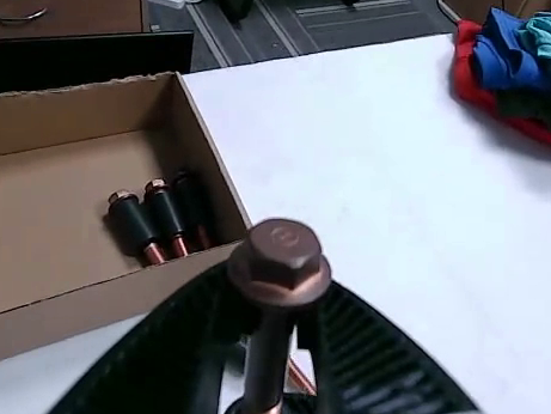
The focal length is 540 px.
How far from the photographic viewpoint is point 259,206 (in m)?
0.390

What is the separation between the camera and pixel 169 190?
363mm

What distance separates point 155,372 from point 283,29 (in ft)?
5.948

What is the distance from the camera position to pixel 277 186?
0.404m

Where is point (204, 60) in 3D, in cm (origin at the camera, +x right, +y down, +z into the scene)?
(-21.3, -44.3, 162.5)

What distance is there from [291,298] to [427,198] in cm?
32.3

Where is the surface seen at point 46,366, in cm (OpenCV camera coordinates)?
(-12.4, 8.6, 30.4)

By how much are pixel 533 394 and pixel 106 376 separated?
0.309 m

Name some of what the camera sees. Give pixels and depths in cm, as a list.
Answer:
- bolt (279, 259): 11.0 cm

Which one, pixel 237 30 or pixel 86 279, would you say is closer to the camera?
pixel 86 279

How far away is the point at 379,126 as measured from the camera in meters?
0.457

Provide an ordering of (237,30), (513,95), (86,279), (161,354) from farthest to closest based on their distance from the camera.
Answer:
(237,30) → (513,95) → (86,279) → (161,354)

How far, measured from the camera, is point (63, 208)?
0.364 metres

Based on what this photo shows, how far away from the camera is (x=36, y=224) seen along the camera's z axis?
35.5cm

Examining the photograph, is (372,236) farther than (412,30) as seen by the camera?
No

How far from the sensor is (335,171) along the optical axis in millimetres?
419

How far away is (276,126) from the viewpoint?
442 mm

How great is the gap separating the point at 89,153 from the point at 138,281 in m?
0.139
